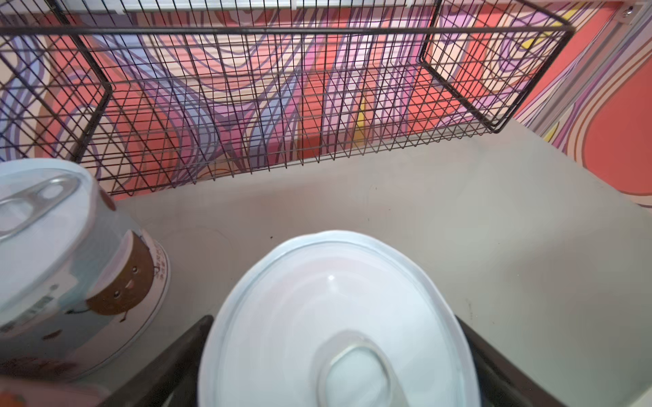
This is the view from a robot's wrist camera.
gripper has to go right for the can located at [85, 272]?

Nope.

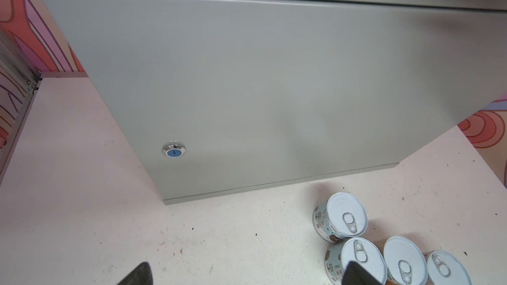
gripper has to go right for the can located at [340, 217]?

Yep.

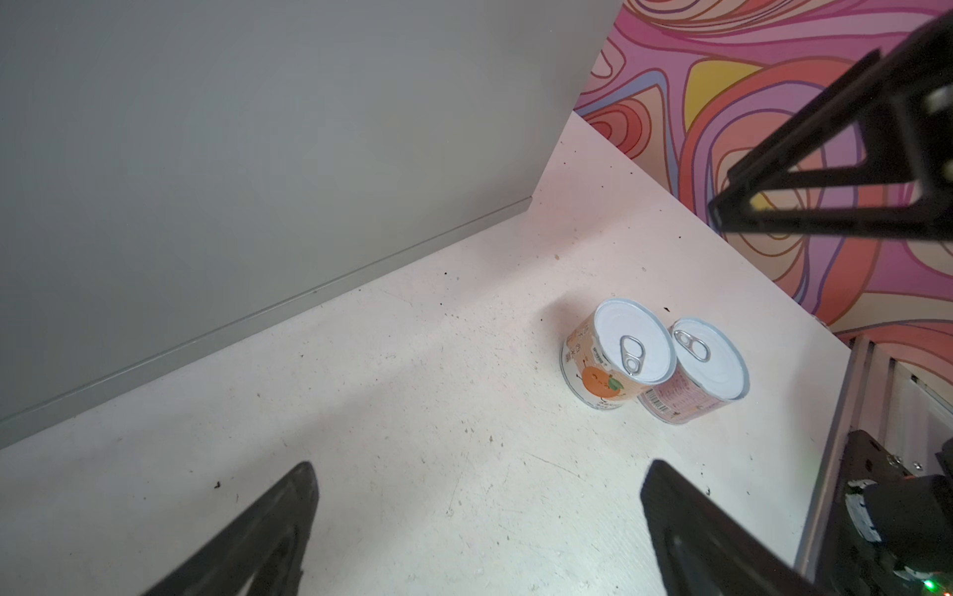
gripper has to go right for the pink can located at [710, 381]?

Yep.

